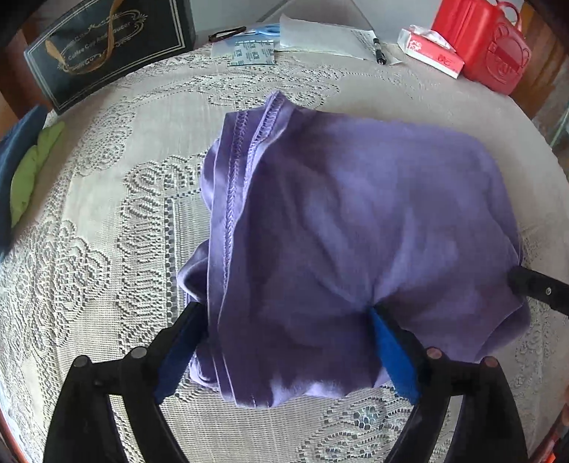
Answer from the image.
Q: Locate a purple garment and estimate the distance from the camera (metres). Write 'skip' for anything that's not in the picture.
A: column 359, row 223, 0.11 m
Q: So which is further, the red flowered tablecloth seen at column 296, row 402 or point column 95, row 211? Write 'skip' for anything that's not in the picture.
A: skip
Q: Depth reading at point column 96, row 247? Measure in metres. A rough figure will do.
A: Maybe 0.13 m.
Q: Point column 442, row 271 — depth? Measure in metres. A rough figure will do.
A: Roughly 0.10 m.
